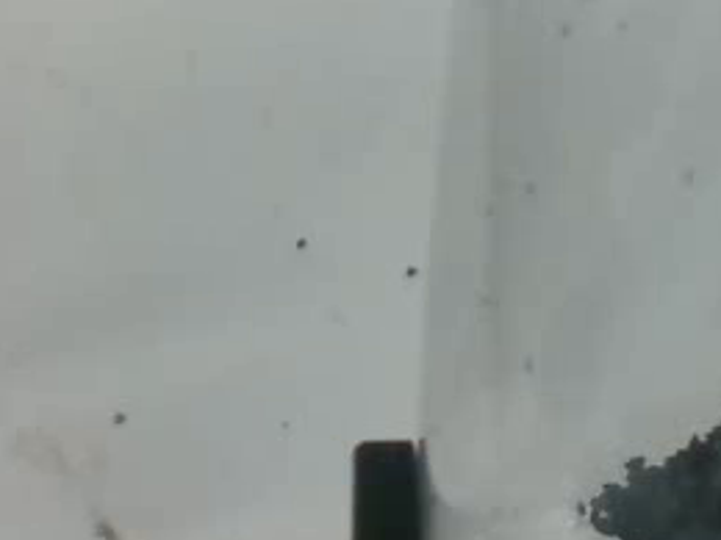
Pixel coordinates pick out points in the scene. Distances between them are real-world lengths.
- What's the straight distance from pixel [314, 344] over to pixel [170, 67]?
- Roughly 4.9 inches
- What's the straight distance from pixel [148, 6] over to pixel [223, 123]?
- Roughly 2.5 inches
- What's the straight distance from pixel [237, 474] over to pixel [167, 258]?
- Roughly 3.0 inches
